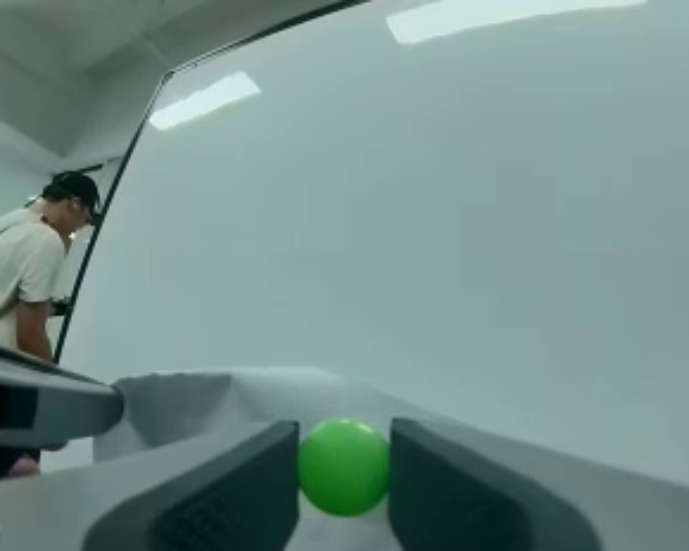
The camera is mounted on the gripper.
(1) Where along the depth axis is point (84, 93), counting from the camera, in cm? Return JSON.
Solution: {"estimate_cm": 283.9}
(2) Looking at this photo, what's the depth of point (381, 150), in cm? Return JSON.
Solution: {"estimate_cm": 30.1}
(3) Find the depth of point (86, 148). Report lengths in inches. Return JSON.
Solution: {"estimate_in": 109.7}
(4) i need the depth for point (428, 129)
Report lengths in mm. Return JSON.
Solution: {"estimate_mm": 285}
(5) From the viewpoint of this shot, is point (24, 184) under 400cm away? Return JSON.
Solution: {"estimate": true}
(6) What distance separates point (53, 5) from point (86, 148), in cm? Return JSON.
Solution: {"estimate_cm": 129.2}
